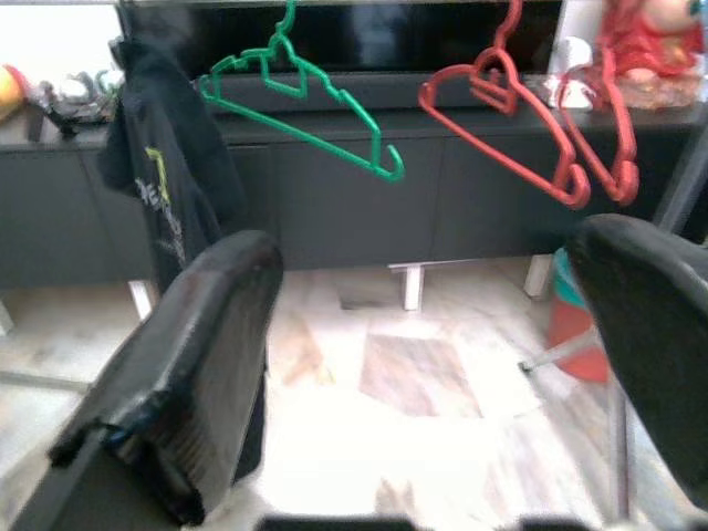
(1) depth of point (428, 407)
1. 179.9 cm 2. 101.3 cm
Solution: 2
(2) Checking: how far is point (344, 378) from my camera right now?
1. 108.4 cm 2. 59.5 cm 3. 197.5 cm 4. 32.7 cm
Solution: 1
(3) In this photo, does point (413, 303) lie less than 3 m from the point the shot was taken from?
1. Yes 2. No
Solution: 1
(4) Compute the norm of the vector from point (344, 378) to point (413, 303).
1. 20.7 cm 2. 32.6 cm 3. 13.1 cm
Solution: 2
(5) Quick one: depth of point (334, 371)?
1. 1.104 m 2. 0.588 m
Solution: 1
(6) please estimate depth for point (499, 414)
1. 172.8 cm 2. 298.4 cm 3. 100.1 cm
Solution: 3
